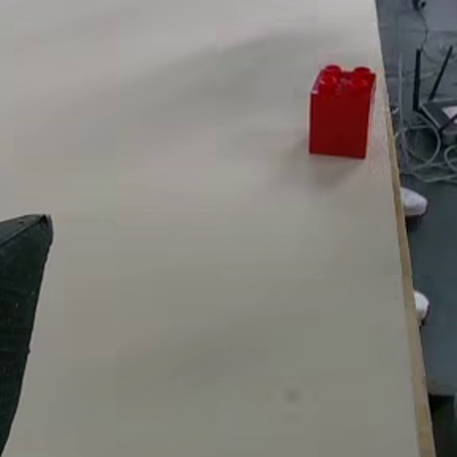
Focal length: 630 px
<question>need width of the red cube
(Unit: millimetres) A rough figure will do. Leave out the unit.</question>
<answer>32</answer>
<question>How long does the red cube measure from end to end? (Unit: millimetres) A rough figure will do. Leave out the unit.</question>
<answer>48</answer>
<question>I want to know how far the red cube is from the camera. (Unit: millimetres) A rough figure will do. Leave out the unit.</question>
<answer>336</answer>
